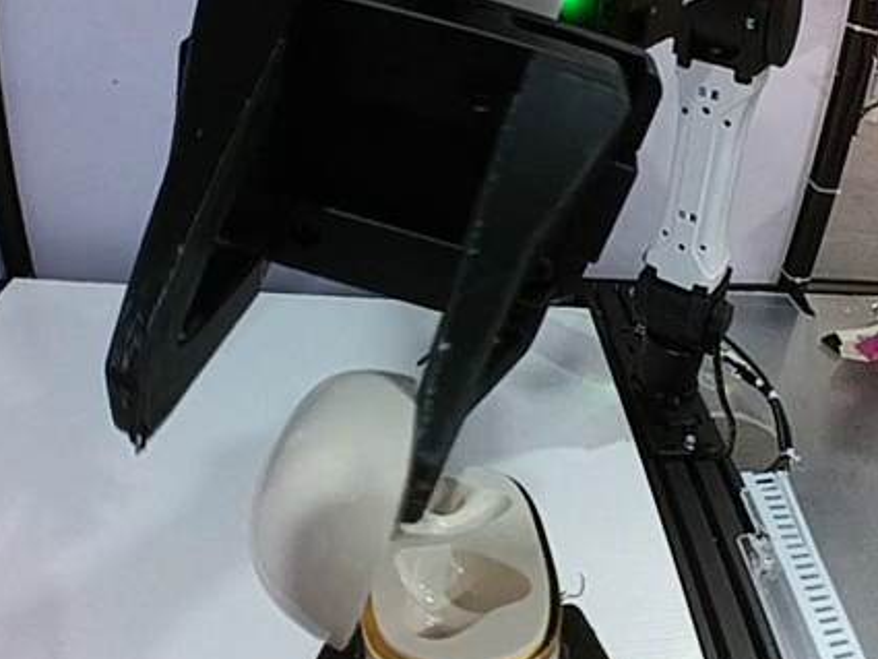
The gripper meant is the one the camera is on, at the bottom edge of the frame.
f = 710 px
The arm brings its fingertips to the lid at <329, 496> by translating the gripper one centimetre left, three centimetres up and zero centimetres back.
